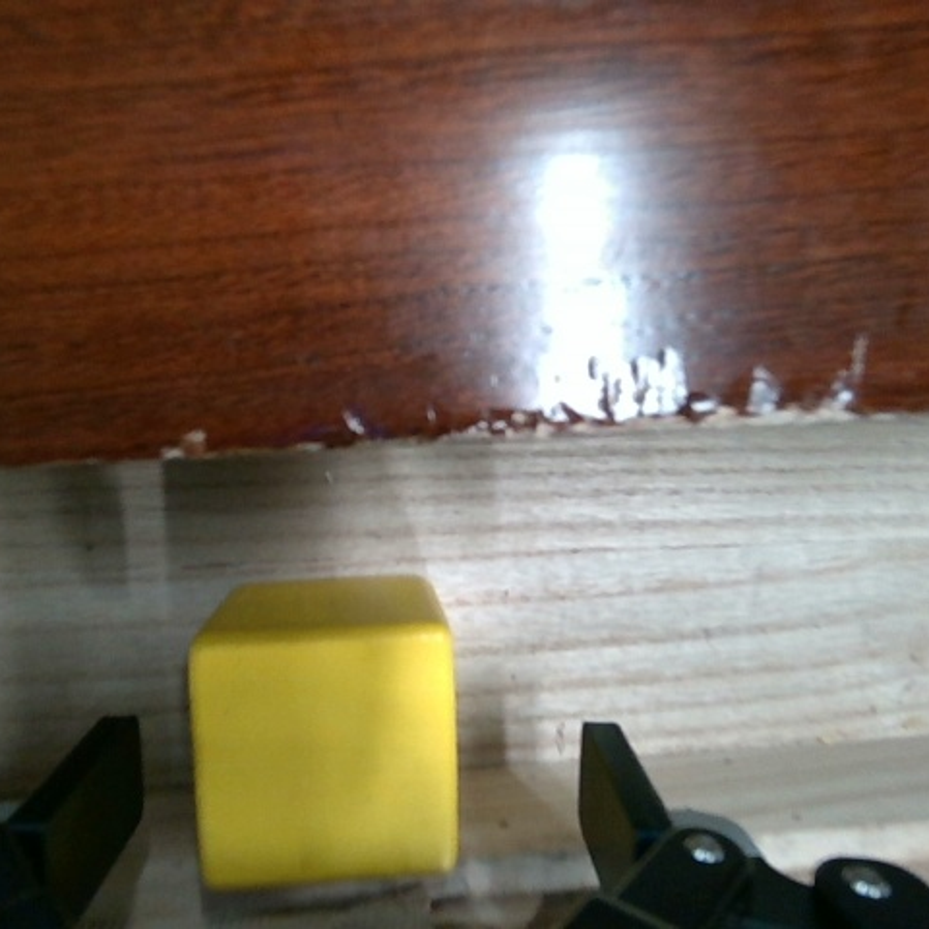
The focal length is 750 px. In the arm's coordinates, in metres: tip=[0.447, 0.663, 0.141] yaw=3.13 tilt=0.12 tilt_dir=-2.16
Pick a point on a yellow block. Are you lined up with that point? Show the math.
Yellow block: at (320, 678)
Where the gripper would land: (367, 740)
Gap right in the picture ~ -0.008 m
Gap up in the picture ~ 0.022 m
Picture right, in the arm's axes = (cos(yaw), sin(yaw)) = (cos(3.13), sin(3.13)) = (-1.000, 0.012)
Picture up, in the arm's axes = (-sin(yaw), cos(yaw)) = (-0.012, -1.000)
Move = gap right * picture right + gap up * picture up = -0.008 * (-1.000, 0.012) + 0.022 * (-0.012, -1.000) = (0.008, -0.022) m
Target = tip + move = (0.447, 0.663) + (0.008, -0.022) = (0.455, 0.641) m
Distance to move = sqrt(0.008**2 + (-0.022)**2) = 0.023 m
Lined up (within 0.02 m)? 0.023 >= 0.02, so no
